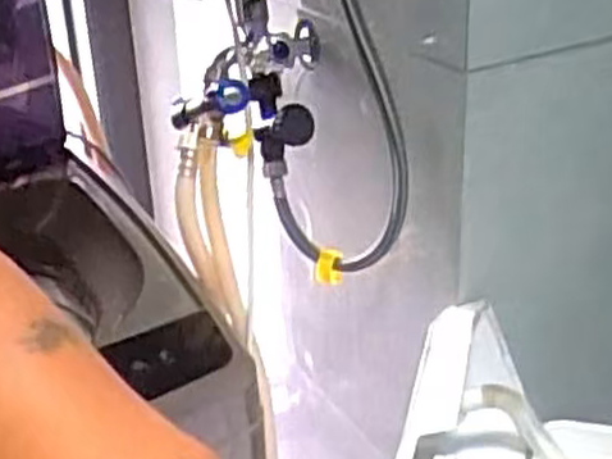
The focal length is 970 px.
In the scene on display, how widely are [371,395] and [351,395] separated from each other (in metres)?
0.033

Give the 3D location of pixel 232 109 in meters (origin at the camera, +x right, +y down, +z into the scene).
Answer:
(-0.056, -0.091, 0.737)

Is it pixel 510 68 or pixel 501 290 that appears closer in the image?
pixel 510 68

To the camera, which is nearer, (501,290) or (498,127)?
(498,127)

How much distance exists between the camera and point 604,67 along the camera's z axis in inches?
25.65

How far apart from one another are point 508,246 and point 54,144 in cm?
53.1

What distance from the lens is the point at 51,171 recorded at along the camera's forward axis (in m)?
1.019

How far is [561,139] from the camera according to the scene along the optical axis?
718 mm

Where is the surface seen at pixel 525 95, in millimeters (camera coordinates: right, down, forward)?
(143, -88, 647)

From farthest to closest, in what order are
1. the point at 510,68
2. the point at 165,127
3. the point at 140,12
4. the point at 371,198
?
1. the point at 165,127
2. the point at 140,12
3. the point at 371,198
4. the point at 510,68

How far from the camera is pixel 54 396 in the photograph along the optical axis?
10.79 inches

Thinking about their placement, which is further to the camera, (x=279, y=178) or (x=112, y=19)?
(x=112, y=19)

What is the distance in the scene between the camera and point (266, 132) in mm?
814

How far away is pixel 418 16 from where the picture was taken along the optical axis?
78.1 cm

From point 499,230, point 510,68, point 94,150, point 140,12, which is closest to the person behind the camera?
point 510,68

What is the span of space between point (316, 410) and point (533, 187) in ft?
1.248

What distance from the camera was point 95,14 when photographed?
1360 millimetres

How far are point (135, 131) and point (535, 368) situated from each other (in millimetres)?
856

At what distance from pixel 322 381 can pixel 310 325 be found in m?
0.060

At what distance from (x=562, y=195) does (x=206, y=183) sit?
286mm

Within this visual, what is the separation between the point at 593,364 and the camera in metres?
0.851

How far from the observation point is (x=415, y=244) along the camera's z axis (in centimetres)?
82.2

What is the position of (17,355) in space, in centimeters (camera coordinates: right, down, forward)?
(-8.5, 3.7, 28.3)
